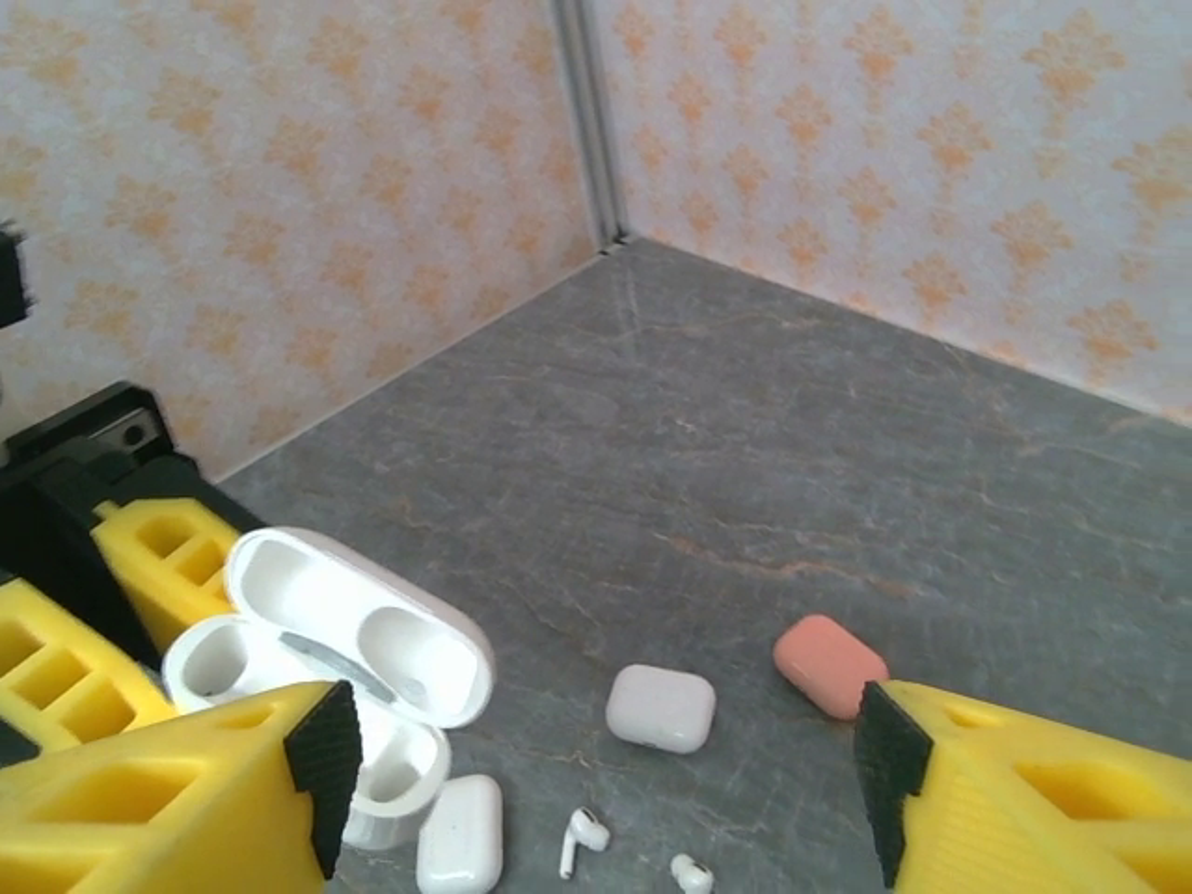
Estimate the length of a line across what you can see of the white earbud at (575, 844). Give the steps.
True size ≈ 2.7 cm
Edge pixels: (561, 859), (599, 821)
Size in pixels = √((599 − 561)² + (859 − 821)²) = 54 px
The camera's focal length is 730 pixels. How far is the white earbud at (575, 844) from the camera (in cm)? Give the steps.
Distance = focal length × true size ÷ size in pixels = 730 × 2.7 ÷ 54 = 36.5 cm
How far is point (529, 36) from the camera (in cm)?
77.9
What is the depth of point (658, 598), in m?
0.484
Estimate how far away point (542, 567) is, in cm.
52.4
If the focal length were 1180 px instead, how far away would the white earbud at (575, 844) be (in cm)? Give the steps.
Distance = focal length × true size ÷ size in pixels = 1180 × 2.7 ÷ 54 = 59.0 cm
